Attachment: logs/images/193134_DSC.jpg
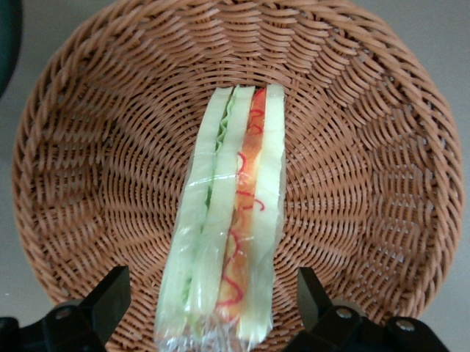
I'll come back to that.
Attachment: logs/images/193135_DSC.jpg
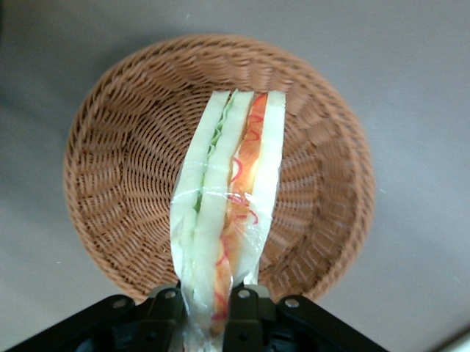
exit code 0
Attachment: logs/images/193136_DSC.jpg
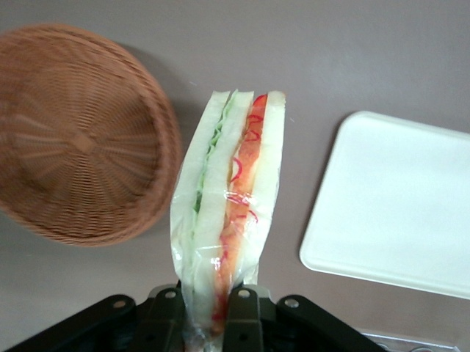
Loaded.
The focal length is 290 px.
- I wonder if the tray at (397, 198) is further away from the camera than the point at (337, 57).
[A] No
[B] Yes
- B
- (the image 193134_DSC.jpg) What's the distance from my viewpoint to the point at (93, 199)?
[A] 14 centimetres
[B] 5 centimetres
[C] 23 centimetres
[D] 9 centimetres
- C
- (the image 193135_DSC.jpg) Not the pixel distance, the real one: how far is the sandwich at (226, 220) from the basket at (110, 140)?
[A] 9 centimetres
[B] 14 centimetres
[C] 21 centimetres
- C
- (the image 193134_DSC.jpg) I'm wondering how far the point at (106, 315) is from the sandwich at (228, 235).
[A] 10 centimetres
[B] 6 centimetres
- B
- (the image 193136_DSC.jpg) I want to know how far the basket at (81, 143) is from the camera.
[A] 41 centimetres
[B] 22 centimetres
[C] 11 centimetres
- A
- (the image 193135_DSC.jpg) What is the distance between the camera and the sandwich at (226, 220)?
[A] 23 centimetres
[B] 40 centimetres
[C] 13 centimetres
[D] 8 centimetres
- C
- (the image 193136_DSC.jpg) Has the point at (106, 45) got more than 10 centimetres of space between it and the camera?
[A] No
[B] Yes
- B
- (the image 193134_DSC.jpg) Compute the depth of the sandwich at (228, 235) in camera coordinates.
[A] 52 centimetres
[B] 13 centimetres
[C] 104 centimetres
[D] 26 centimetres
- B
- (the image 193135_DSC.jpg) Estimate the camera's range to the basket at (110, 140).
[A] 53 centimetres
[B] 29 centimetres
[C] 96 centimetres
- B
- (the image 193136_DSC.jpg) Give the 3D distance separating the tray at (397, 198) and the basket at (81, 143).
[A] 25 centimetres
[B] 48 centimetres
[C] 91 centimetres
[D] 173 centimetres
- B
